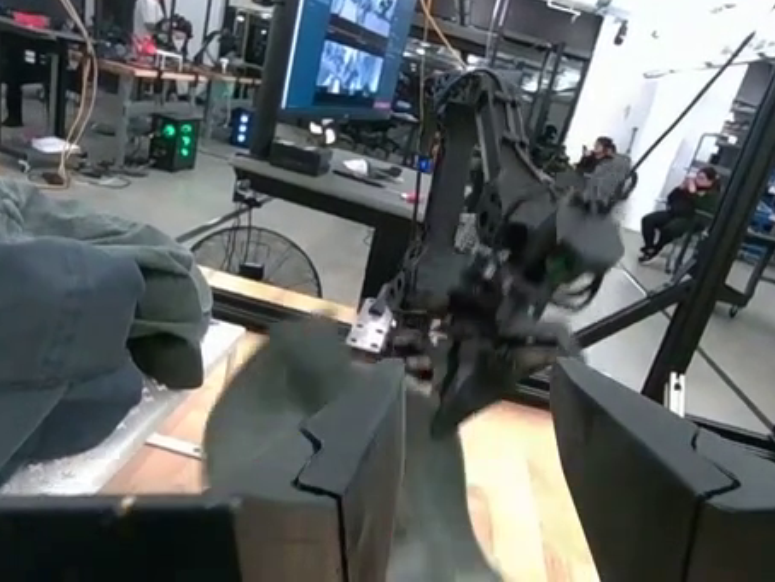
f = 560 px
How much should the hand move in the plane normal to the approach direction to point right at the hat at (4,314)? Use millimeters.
189 mm to the left; 38 mm down
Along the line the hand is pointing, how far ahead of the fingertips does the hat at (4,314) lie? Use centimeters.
About 12 cm
